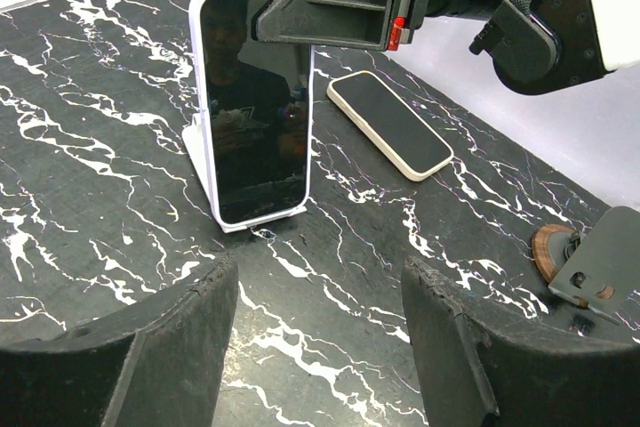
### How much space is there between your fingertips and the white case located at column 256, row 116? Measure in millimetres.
132 millimetres

